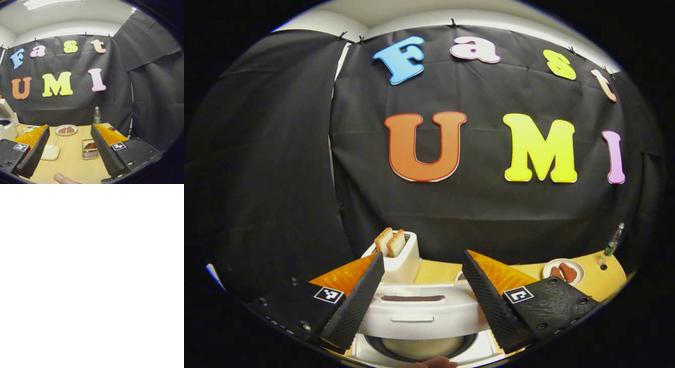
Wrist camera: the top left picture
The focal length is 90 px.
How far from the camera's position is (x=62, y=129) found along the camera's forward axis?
0.633 meters

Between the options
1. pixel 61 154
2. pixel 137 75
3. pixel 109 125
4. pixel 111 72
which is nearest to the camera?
pixel 61 154

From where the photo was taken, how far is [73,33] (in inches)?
39.65

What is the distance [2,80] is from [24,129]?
0.851 metres

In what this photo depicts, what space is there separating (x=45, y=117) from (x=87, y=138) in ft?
1.862

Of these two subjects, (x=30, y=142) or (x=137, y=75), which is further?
(x=137, y=75)

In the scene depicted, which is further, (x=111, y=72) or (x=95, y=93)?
(x=111, y=72)

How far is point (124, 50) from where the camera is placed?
0.957m

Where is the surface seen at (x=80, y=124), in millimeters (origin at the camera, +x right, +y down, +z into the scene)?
(-111, 412, 862)

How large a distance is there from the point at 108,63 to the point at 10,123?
1.183 metres

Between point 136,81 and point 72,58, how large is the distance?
841 millimetres

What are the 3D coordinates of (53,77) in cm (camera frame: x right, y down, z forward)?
(-43.2, -20.0, 87.0)

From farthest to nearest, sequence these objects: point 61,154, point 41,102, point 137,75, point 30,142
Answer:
point 137,75, point 41,102, point 61,154, point 30,142

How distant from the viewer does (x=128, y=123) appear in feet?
3.230

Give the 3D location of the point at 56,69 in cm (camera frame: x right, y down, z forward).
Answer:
(-39.9, -30.2, 88.3)

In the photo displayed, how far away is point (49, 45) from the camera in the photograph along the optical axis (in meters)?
0.876

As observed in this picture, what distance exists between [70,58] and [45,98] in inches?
24.78

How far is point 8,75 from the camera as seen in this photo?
0.667 meters

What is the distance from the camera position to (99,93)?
0.932 m

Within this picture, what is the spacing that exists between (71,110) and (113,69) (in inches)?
29.44

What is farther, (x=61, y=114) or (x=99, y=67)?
(x=99, y=67)

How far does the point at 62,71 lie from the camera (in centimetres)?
90.1

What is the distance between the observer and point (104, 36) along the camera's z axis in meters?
1.070
